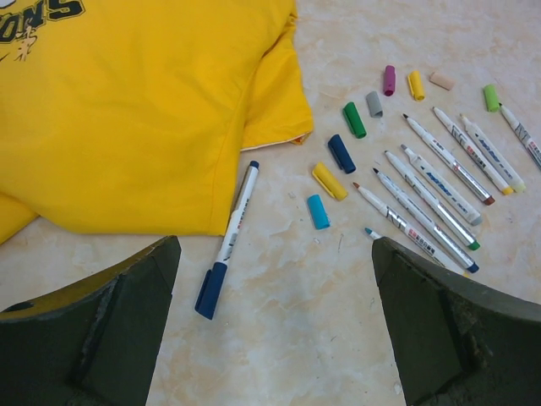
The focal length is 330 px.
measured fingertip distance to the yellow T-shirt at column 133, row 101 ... 0.178 metres.
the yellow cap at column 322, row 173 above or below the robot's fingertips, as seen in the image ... Above.
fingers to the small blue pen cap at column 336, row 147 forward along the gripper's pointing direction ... 0.174 metres.
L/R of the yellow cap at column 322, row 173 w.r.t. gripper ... Right.
